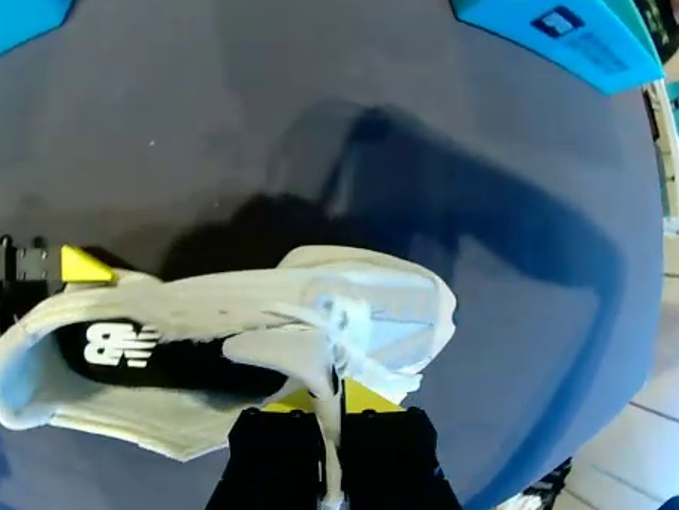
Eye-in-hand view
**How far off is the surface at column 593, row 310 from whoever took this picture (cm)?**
It's about 33.6 centimetres away.

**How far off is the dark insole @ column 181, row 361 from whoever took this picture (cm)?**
It's about 16.3 centimetres away.

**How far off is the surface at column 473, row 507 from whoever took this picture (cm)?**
It's about 29.6 centimetres away.

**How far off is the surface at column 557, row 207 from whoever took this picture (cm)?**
It's about 30.0 centimetres away.

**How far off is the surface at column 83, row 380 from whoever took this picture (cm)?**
It's about 14.3 centimetres away.

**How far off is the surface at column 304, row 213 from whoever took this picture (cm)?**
It's about 22.3 centimetres away.

